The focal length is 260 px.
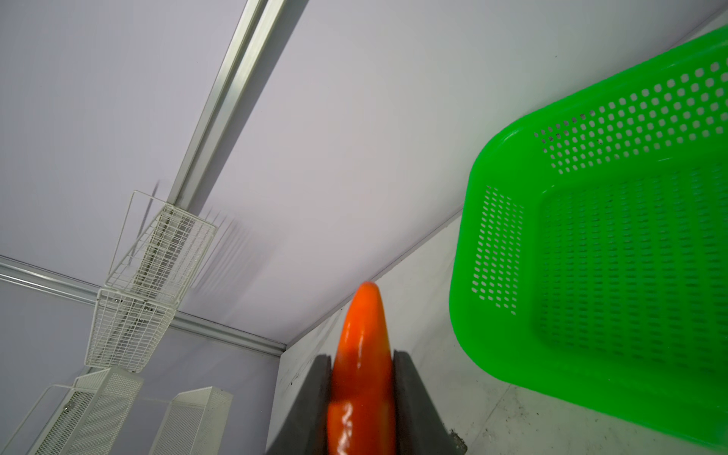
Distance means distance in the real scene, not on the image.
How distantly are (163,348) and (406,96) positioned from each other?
0.767 meters

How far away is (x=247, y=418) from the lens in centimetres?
65.1

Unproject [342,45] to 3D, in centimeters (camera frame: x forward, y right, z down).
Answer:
(30.5, -2.0, -19.5)

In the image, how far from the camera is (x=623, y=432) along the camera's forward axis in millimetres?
206

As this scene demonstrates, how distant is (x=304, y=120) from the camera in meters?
0.360

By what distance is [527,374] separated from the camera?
19.2 centimetres

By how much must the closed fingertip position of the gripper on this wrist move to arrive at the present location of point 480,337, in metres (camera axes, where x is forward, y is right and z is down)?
(0.147, 0.115, 0.054)

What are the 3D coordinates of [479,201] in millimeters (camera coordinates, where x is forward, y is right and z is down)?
(307, 145, -20)

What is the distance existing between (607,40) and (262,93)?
0.436 metres

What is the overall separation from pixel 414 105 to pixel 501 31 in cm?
12.2

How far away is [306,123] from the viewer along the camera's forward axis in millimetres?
363

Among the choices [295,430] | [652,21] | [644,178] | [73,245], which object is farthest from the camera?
[73,245]

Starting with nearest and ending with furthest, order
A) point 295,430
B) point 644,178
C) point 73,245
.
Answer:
point 295,430 < point 644,178 < point 73,245

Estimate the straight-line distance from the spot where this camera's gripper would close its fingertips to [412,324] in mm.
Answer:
357

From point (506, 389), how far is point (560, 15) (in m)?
0.404

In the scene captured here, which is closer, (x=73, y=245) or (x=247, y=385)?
(x=73, y=245)

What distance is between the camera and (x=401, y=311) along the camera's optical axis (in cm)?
45.4

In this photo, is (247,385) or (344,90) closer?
(344,90)

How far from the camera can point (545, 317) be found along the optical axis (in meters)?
0.279

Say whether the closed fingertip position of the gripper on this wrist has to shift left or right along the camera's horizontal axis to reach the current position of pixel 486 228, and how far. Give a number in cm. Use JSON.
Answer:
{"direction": "right", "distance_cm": 15.1}

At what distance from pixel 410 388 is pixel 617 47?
46.2 cm

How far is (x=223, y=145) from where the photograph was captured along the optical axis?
1.234ft

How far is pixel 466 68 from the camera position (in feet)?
1.070

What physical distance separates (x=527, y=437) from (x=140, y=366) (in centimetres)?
60.9

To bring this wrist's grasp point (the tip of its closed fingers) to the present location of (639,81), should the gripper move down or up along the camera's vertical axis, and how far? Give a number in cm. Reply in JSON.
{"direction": "up", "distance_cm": 16.3}

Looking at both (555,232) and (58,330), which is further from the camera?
(58,330)

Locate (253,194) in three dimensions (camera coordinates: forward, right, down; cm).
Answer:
(44.0, -18.3, -4.0)
